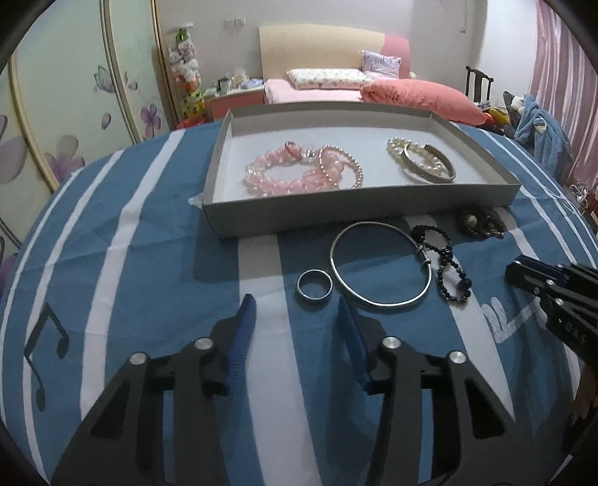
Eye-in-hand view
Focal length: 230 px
**Question:** Please report the distance between the lens and pixel (290, 184). Reply in plain English.
**Answer:** About 18 cm from the camera.

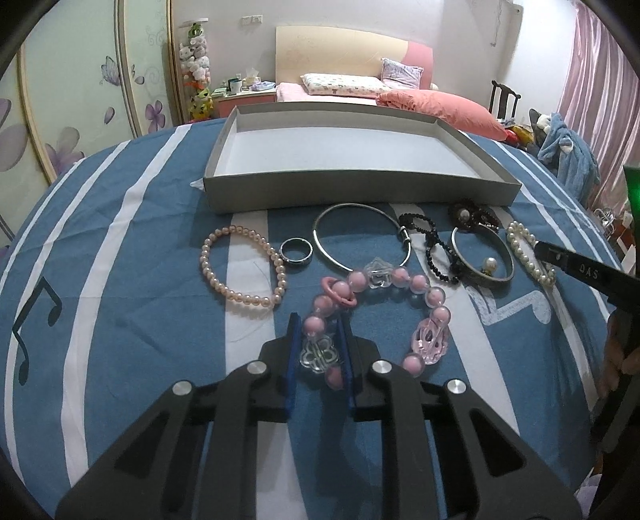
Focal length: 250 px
**Question:** Please report the distance between the lens and pixel (438, 84). Reply in plain English.
**Answer:** About 184 cm from the camera.

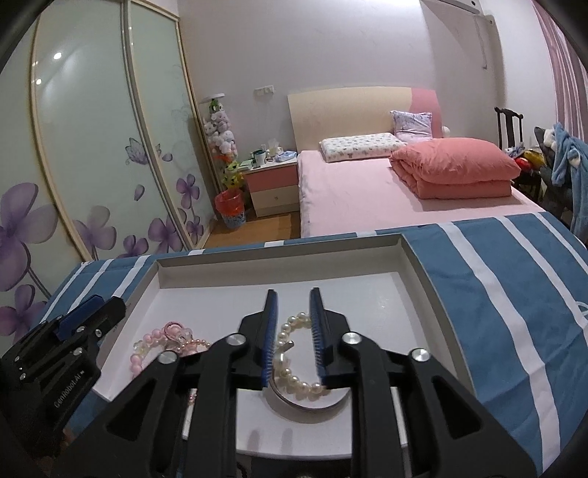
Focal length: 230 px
**Question:** Please report the distance between the lens and pixel (115, 154). Reply in plain English.
**Answer:** About 90 cm from the camera.

